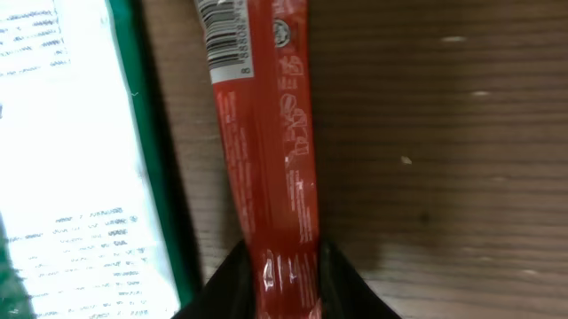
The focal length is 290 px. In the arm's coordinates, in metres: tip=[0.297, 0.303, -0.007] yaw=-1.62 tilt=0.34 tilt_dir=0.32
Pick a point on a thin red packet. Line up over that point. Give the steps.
Thin red packet: at (255, 27)
Going straight down, the gripper lands at: (280, 263)
Gap right in the image ≈ -0.006 m
Gap up in the image ≈ 0.072 m
Image right, in the arm's axes = (cos(yaw), sin(yaw)) = (cos(-1.62), sin(-1.62)) = (-0.049, -0.999)
Image up, in the arm's axes = (-sin(yaw), cos(yaw)) = (0.999, -0.049)
Move = gap right · image right + gap up · image up = -0.006 · (-0.049, -0.999) + 0.072 · (0.999, -0.049) = (0.072, 0.002) m
New position = tip + move = (0.297, 0.303) + (0.072, 0.002) = (0.369, 0.305) m
Distance to move = √(0.072² + 0.002²) = 0.072 m
Lined up before the move (within 0.02 m)? 0.072 ≥ 0.02, so no
